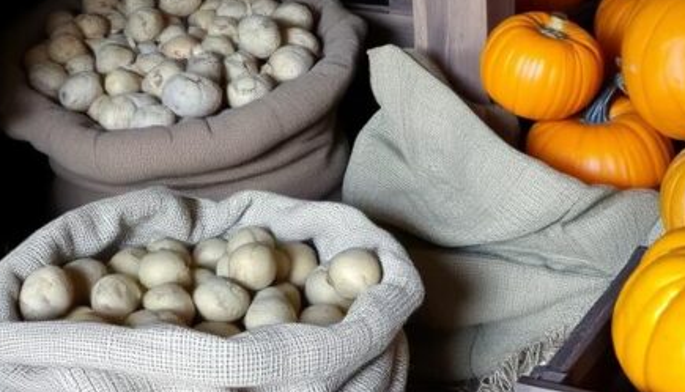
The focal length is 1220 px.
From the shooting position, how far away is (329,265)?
2.00 m

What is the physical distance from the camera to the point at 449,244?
2.42 metres

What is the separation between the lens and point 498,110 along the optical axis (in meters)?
2.52

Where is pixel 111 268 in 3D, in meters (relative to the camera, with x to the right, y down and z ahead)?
(-0.39, 0.12, 2.05)

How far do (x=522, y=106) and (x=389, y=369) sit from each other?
0.78 m

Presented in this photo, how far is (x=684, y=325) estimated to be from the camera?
154 cm

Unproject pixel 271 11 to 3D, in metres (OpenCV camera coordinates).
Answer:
(-0.17, -0.44, 2.88)

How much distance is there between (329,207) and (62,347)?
2.01 ft

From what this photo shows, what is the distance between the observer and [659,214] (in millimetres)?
2316

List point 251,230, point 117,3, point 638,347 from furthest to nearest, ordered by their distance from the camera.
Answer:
point 117,3 → point 251,230 → point 638,347

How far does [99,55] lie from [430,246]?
35.8 inches

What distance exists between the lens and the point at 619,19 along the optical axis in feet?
8.81

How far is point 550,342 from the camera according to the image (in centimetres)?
232

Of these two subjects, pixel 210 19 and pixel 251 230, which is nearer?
pixel 251 230

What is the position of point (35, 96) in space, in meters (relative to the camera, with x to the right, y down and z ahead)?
(-0.67, -0.22, 2.68)

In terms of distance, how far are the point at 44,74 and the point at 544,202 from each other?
3.93 feet

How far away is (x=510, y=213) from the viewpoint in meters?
2.30

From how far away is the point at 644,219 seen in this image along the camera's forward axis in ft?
7.54

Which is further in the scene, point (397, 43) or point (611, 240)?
point (397, 43)

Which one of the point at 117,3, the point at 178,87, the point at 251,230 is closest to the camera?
the point at 251,230

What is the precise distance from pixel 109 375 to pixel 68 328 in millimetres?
86

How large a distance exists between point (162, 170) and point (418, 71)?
1.84 feet
